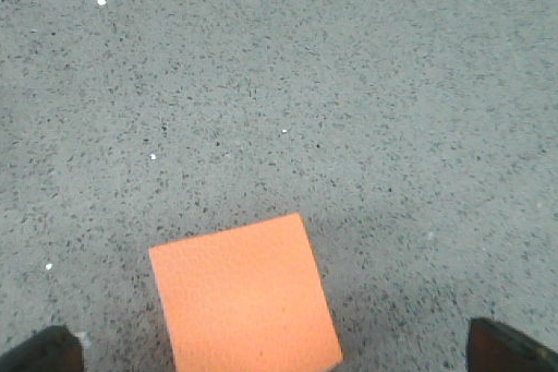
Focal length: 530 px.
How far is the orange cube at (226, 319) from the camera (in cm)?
19.0
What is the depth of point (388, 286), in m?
0.269
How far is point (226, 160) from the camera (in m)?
0.282
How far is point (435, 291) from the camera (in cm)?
27.2
